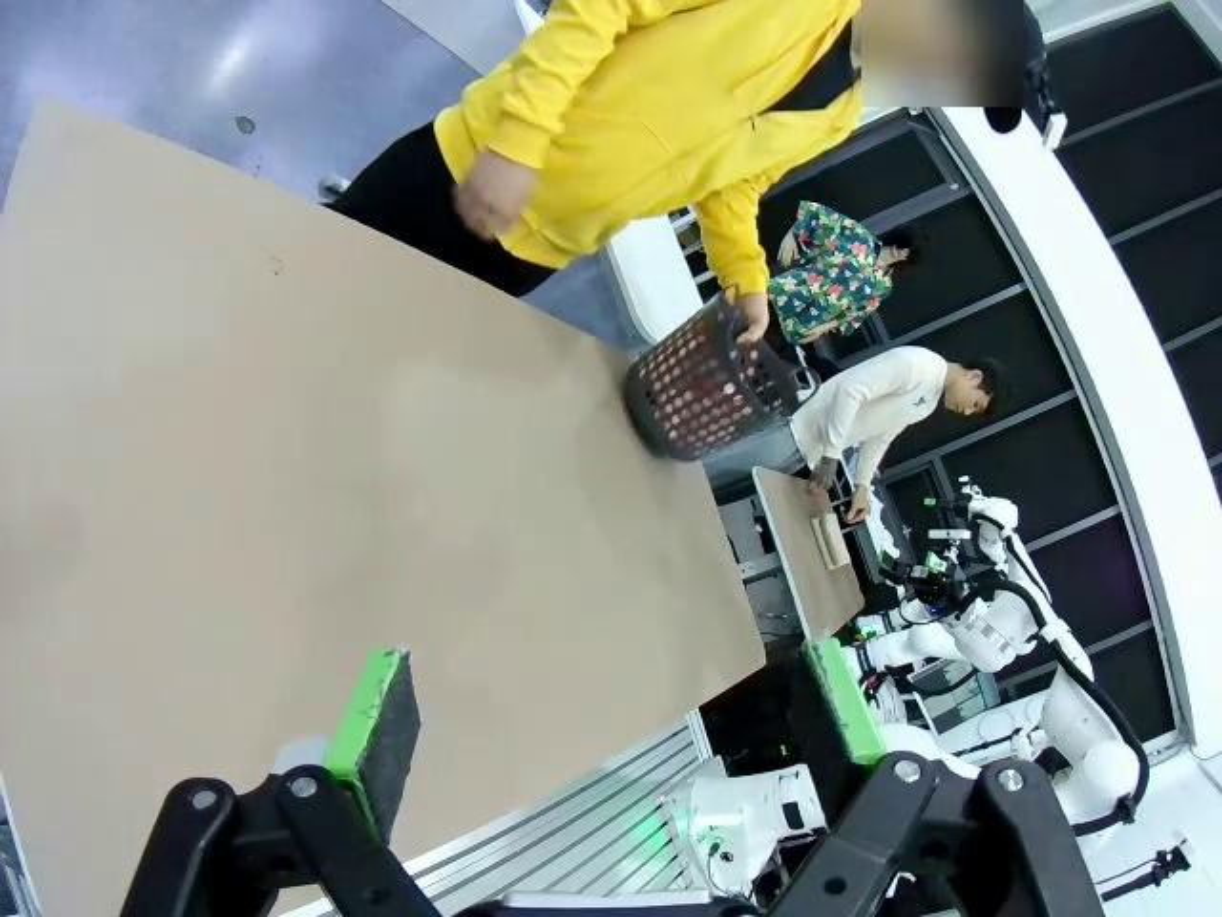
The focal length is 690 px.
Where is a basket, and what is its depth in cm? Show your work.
Pixel: (701, 392)
Edge pixels: (666, 339), (742, 437)
Size in pixels = √((742 - 666)² + (437 - 339)²) = 124 px
Actual size ≈ 19.2 cm
Depth = focal length × actual size / size in pixels = 690 × 19.2 / 124 = 106.8 cm
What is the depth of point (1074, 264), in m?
2.790
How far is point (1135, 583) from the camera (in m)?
2.649
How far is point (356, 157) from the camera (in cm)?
220.5
